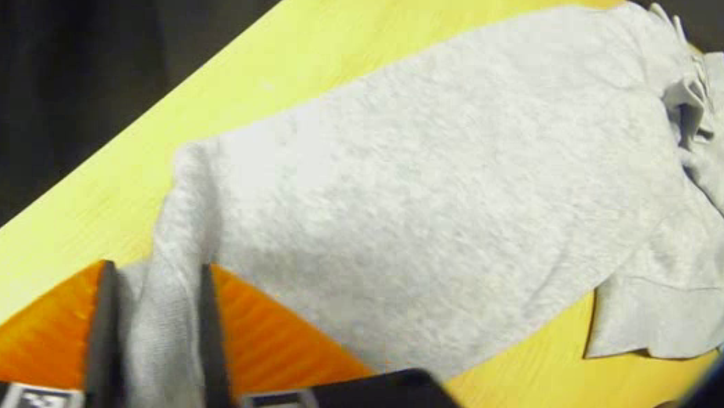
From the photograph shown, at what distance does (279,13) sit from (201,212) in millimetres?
189

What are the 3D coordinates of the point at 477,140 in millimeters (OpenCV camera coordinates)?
(59, -31, 216)

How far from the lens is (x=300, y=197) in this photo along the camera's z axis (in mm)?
171

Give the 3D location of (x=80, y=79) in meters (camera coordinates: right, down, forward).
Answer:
(-0.379, -0.186, 0.489)

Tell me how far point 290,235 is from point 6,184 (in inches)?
19.55

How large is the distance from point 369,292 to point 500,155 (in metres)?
0.104

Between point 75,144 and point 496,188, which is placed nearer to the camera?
point 496,188

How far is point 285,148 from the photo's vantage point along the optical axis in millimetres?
182

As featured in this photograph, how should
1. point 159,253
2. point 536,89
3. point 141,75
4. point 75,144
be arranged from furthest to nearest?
point 141,75, point 75,144, point 536,89, point 159,253

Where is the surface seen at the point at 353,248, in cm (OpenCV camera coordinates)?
(-0.3, 1.8, 16.5)

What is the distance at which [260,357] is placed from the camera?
0.325 ft

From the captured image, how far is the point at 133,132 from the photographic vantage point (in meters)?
0.176

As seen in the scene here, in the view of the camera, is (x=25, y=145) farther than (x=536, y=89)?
Yes

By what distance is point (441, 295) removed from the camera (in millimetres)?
165

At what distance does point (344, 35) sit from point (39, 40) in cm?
37.0

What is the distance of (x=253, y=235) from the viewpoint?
0.157m

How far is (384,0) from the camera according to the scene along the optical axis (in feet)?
1.028

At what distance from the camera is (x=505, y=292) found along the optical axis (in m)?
0.173

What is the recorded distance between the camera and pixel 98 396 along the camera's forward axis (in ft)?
0.240

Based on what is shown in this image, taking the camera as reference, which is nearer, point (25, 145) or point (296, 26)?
point (296, 26)

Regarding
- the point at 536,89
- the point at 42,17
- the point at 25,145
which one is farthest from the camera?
the point at 25,145

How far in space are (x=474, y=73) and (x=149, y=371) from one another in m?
0.229
